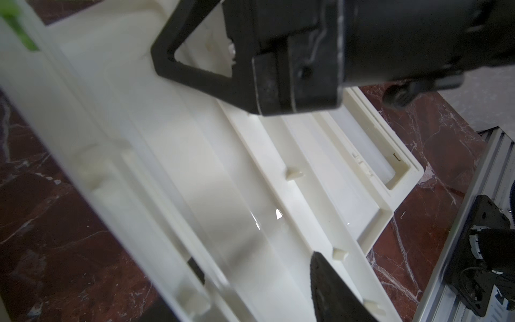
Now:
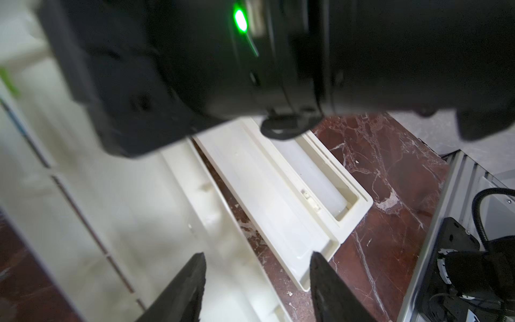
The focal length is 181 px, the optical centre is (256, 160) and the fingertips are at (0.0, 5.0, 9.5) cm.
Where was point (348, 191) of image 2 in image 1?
[396, 159]
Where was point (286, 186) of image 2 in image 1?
[335, 150]
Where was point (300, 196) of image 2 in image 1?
[351, 161]
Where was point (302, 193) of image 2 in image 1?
[354, 157]
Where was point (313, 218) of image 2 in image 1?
[363, 185]
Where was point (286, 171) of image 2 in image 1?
[337, 133]
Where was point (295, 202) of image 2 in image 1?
[345, 167]
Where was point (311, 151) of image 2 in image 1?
[359, 113]
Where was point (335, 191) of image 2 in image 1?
[382, 159]
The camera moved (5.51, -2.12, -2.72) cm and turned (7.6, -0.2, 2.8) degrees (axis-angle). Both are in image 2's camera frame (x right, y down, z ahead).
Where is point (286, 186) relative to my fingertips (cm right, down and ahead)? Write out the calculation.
In image 1: (335, 150)
Lens distortion: small
With the camera's turn undone = (335, 150) rotated by (-7.6, 0.2, -2.8) degrees = (336, 170)
Disparity in x = 336 − 286 = 50 px
Pixels from centre = 336 − 256 = 80 px
Depth = (focal length × move right − pixels from centre × move ahead) ÷ disparity = (181 × 5.51 − 80 × (-2.72)) ÷ 50 = (997.31 − (-217.6)) ÷ 50 = 1214.91 ÷ 50 = 24.3 cm
Right of the camera = (x − centre x) × depth ÷ focal length = (286 − 256) × 24.3 ÷ 181 = 4.0 cm
Down from the camera = (y − centre y) × depth ÷ focal length = (186 − 160) × 24.3 ÷ 181 = 3.5 cm
From the fingertips = (right, down, depth) − fingertips = (4.0, 3.5, 24.3) − (0.0, 5.0, 9.5) = (4.0, -1.5, 14.8) cm
Between the fingers? no
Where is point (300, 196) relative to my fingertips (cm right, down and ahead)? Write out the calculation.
In image 1: (351, 161)
Lens distortion: small
With the camera's turn undone = (351, 161) rotated by (-7.6, 0.2, -2.8) degrees = (353, 180)
Disparity in x = 353 − 300 = 53 px
Pixels from centre = 353 − 256 = 97 px
Depth = (focal length × move right − pixels from centre × move ahead) ÷ disparity = (181 × 5.51 − 97 × (-2.72)) ÷ 53 = (997.31 − (-263.84)) ÷ 53 = 1261.15 ÷ 53 = 23.8 cm
Right of the camera ≈ 5.8 cm
Down from the camera ≈ 4.5 cm
From the fingertips = (right, down, depth) − fingertips = (5.8, 4.5, 23.8) − (0.0, 5.0, 9.5) = (5.8, -0.5, 14.3) cm
Between the fingers? no
